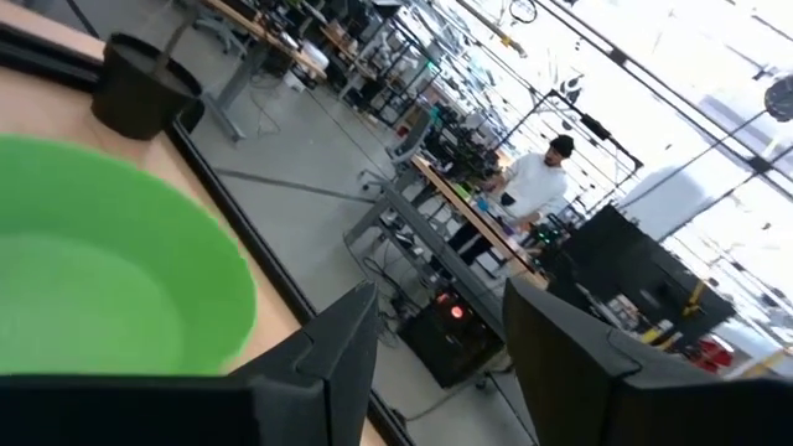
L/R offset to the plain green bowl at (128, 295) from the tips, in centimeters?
About 14.2 centimeters left.
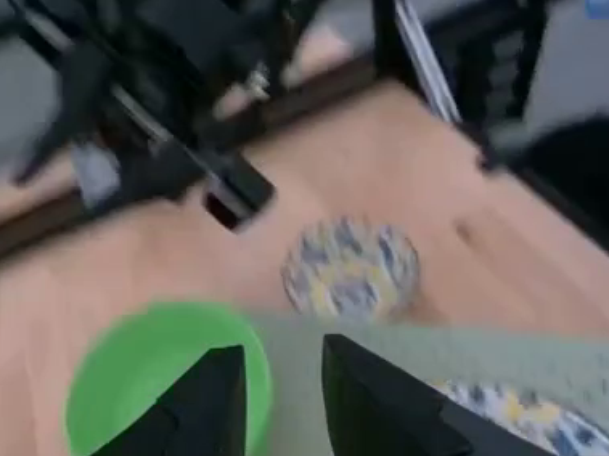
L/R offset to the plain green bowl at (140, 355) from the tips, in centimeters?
About 6.6 centimeters left.
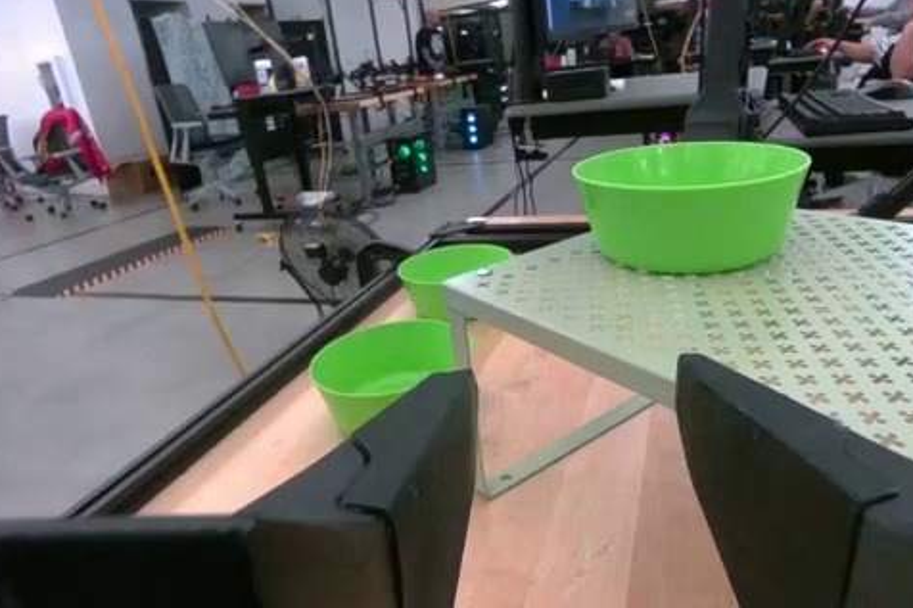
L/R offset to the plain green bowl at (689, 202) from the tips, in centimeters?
About 6.8 centimeters right.
